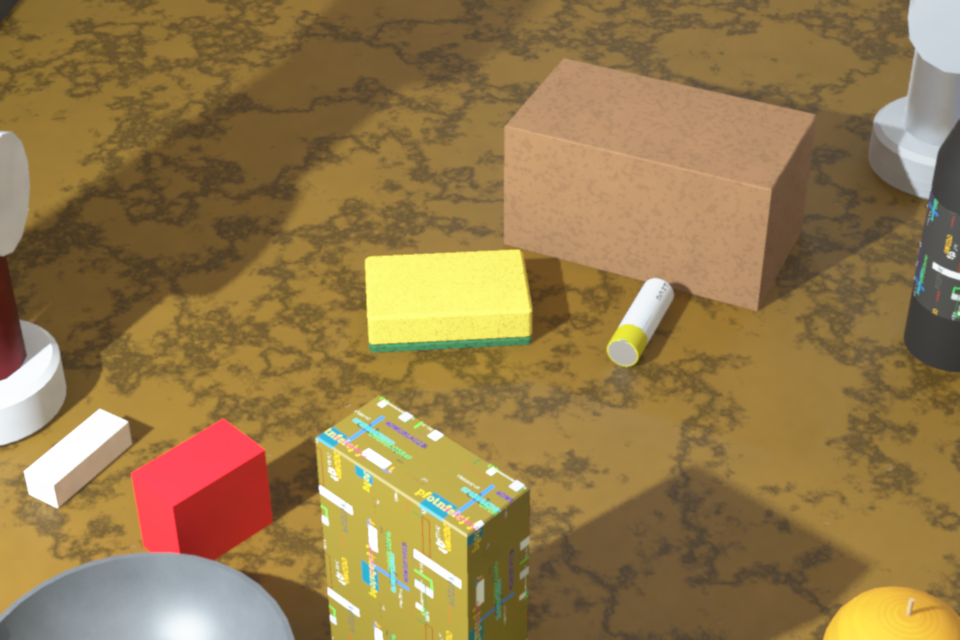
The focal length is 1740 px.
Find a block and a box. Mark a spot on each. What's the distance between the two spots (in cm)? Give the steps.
Block: at (78, 458), depth ≈ 100.4 cm
Box: at (657, 181), depth ≈ 111.7 cm
Gap across the image ≈ 38.4 cm
Depth gap = 111.7 − 100.4 = 11.3 cm
Straight-line distance = √(gap across the image² + depth gap²) = √(38.4² + 11.3²) = 40.0 cm
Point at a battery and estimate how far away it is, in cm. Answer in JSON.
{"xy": [640, 322], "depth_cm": 110.1}
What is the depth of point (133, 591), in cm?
91.0
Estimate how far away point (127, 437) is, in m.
1.03
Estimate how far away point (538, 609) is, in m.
0.94
